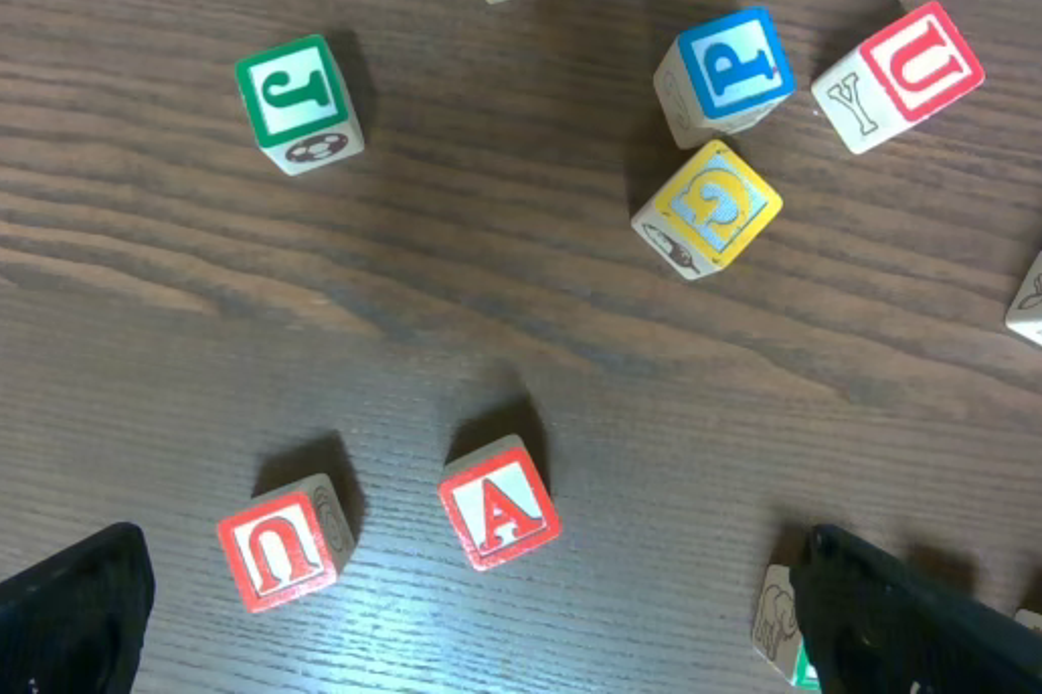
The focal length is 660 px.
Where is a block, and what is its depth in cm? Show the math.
Pixel: (913, 67)
Edge pixels: (870, 37), (922, 119)
Apparent span = sqrt((922 - 870)^2 + (119 - 37)^2) = 97 px
True span: about 3.0 cm
Distance from the camera = focal length * true span / apparent span = 660 * 3.0 / 97 = 20.4 cm
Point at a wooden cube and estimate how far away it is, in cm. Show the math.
Pixel: (715, 207)
Edge pixels: (673, 178), (743, 248)
Apparent span = sqrt((743 - 673)^2 + (248 - 178)^2) = 99 px
True span: about 3.0 cm
Distance from the camera = focal length * true span / apparent span = 660 * 3.0 / 99 = 20.0 cm
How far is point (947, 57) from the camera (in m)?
0.20
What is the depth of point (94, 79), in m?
0.24
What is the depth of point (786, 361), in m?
0.23
